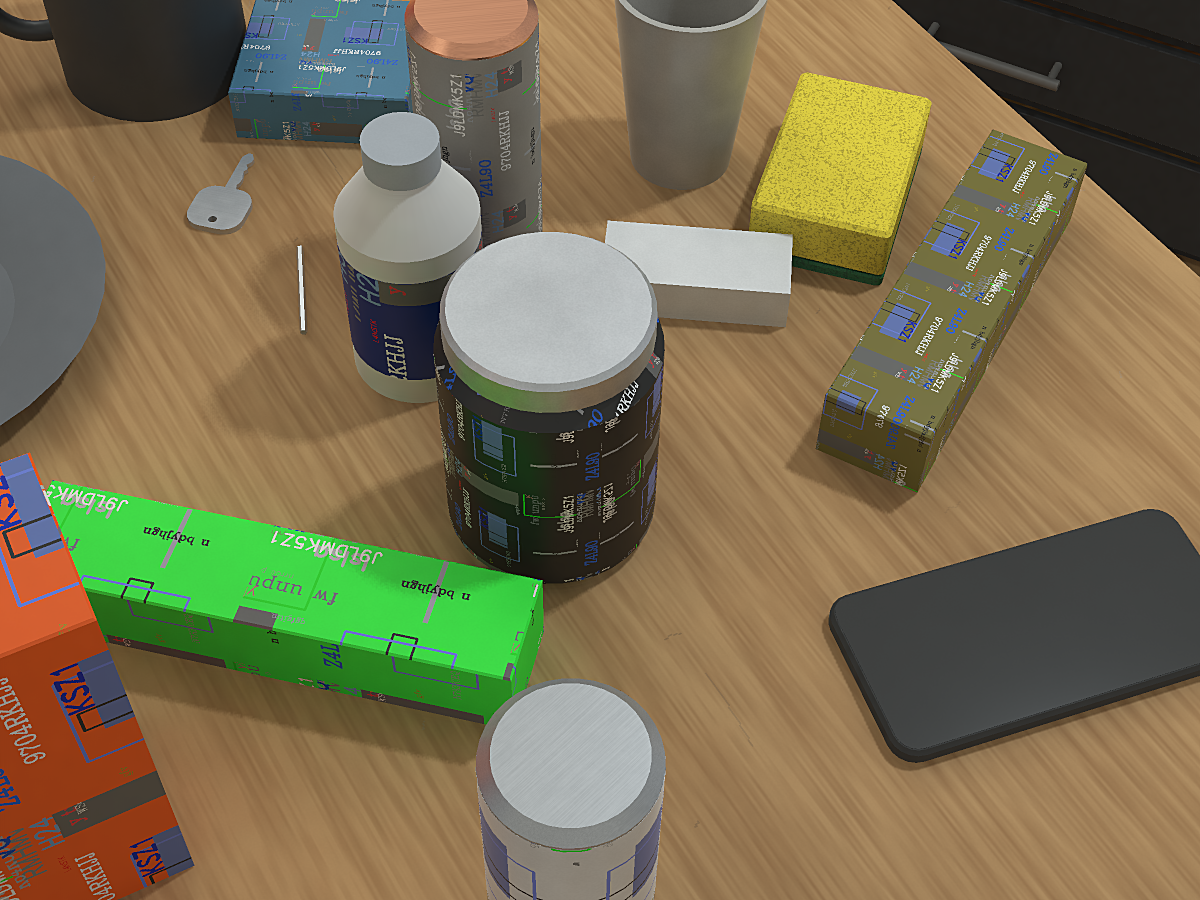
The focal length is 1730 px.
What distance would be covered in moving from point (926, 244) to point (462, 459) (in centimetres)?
23.8

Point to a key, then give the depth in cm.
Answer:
(223, 204), 80.0 cm

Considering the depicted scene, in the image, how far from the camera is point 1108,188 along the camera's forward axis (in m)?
1.78

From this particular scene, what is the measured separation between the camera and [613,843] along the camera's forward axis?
0.47 metres

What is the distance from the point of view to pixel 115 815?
0.55 meters

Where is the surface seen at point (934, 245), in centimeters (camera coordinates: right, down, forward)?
(14.3, -8.8, 74.2)

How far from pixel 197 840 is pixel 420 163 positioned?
0.26m

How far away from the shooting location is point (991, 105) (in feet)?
2.80

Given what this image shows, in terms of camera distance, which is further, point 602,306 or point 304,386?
point 304,386

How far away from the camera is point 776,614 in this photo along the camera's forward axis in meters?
0.67

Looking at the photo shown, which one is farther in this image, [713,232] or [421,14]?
[713,232]

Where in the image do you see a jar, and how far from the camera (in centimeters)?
[550,405], 59.0 centimeters

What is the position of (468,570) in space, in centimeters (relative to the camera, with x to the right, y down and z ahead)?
(-4.8, 4.4, 63.6)

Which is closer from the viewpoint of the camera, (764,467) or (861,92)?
(764,467)

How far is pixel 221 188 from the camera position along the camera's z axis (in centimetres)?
80.7

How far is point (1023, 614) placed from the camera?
661mm

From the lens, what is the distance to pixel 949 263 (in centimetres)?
73.6

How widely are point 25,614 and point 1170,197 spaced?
4.919 ft

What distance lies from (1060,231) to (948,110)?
0.10 meters
